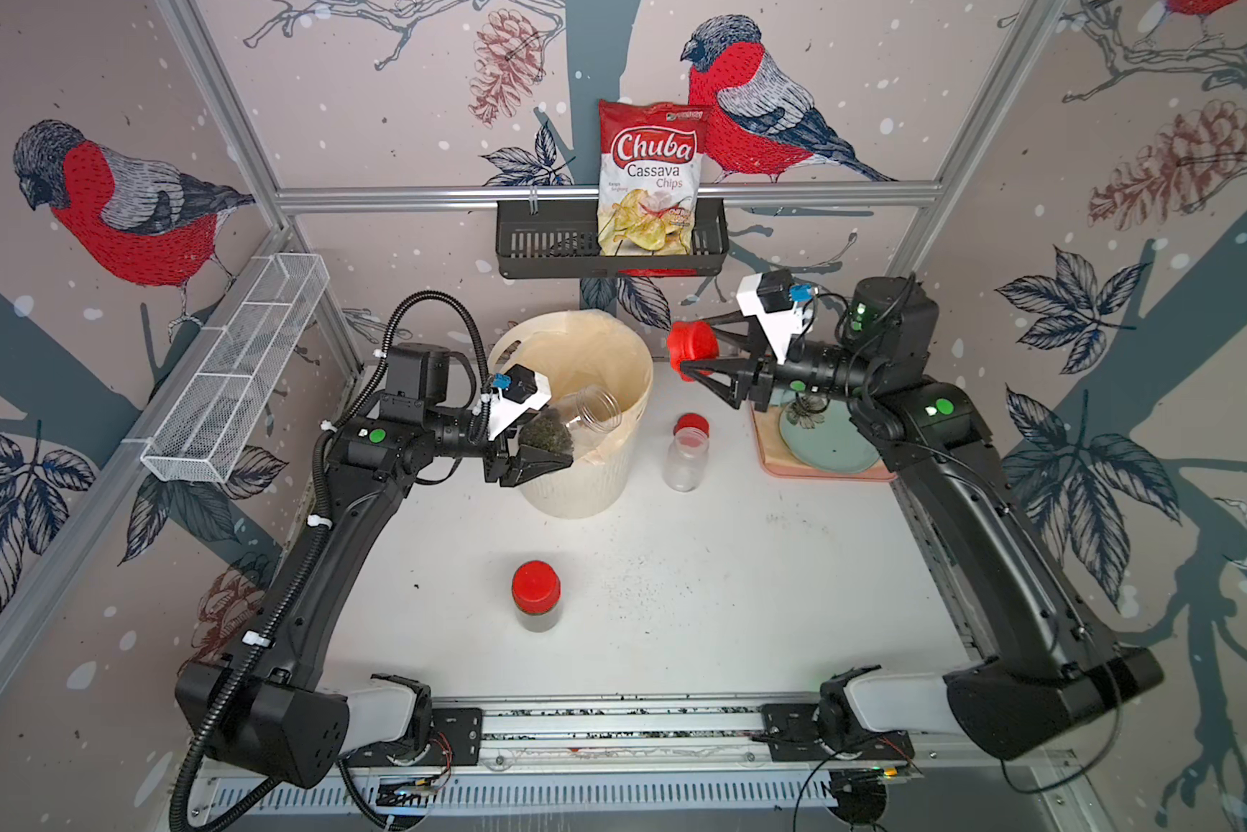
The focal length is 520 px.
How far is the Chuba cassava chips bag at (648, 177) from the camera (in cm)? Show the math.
Edge pixels: (597, 177), (698, 177)
True span: about 17.1 cm
Apparent span = 698 - 597 = 101 px
Distance = focal length * true span / apparent span = 520 * 17.1 / 101 = 88.0 cm
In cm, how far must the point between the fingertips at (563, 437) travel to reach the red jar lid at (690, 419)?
52.9
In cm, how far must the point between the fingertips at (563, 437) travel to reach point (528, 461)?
8.4
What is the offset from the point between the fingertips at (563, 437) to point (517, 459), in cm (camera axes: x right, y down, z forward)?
-5.0, 2.0, -7.4
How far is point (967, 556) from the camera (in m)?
0.440
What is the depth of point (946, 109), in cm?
86.8
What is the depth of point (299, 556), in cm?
43.8
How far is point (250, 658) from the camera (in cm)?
39.1
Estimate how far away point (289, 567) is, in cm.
43.6
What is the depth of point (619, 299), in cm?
117.8
